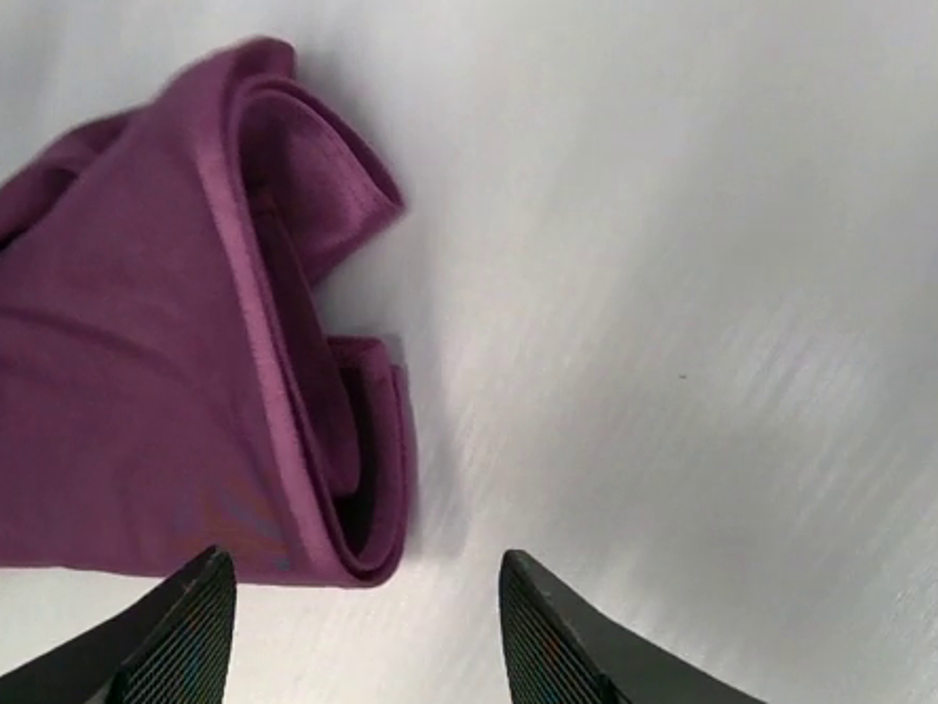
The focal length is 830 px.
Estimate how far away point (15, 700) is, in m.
0.081
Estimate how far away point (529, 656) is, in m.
0.120
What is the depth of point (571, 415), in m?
0.188
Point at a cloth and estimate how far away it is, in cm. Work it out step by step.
Position in the image: (100, 383)
Edge pixels: (79, 127), (99, 570)
Size in the image = √((99 − 79)² + (570 − 127)²) = 443 px
Real size ≈ 13.2 cm
Distance from the camera = focal length × real size / size in the image = 830 × 13.2 / 443 = 24.7 cm
